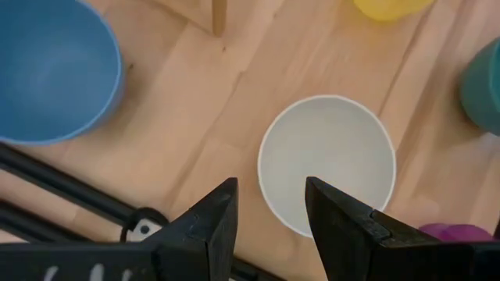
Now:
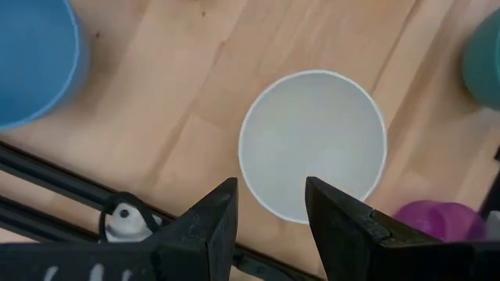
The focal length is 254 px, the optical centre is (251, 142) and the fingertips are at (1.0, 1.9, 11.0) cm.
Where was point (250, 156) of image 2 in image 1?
[268, 175]
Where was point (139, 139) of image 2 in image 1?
[161, 159]
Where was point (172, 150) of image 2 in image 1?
[191, 170]
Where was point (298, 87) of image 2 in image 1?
[311, 110]
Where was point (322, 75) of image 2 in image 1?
[333, 98]
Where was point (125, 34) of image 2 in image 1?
[154, 66]
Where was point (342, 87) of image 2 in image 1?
[352, 109]
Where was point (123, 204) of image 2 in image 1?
[143, 219]
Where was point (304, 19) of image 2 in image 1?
[314, 52]
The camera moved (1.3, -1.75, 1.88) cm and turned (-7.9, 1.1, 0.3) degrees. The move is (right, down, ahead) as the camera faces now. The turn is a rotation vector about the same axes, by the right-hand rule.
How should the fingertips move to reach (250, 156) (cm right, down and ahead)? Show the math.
Match in image 1: (268, 175)
Lens distortion: small
Corrected for the turn = (268, 175) rotated by (7.9, -1.1, -0.3) degrees = (263, 140)
Disparity in y = 140 - 156 = -16 px
Pixels from centre = 140 - 142 = -2 px
Depth = (focal length * move down - pixels from centre * move ahead) / disparity = (254 * (-1.75) - (-2) * 1.88) / (-16) = (-444.5 - (-3.76)) / (-16) = -440.74 / (-16) = 27.5 cm
Right of the camera = (x - centre x) * depth / focal length = (250 - 251) * 27.5 / 254 = -0.1 cm
Down from the camera = (y - centre y) * depth / focal length = (156 - 142) * 27.5 / 254 = 1.5 cm
Offset = (right, down, depth) - fingertips = (-0.1, 1.5, 27.5) - (1.0, 1.9, 11.0) = (-1.1, -0.4, 16.5) cm
Between the fingers? no
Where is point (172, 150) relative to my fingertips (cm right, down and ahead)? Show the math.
Match in image 1: (191, 170)
Lens distortion: small
Corrected for the turn = (191, 170) rotated by (7.9, -1.1, -0.3) degrees = (186, 135)
Disparity in y = 135 - 150 = -15 px
Pixels from centre = 135 - 142 = -7 px
Depth = (focal length * move down - pixels from centre * move ahead) / disparity = (254 * (-1.75) - (-7) * 1.88) / (-15) = (-444.5 - (-13.16)) / (-15) = -431.34 / (-15) = 28.8 cm
Right of the camera = (x - centre x) * depth / focal length = (172 - 251) * 28.8 / 254 = -9.0 cm
Down from the camera = (y - centre y) * depth / focal length = (150 - 142) * 28.8 / 254 = 0.9 cm
Offset = (right, down, depth) - fingertips = (-9.0, 0.9, 28.8) - (1.0, 1.9, 11.0) = (-10.0, -1.0, 17.8) cm
Between the fingers? no
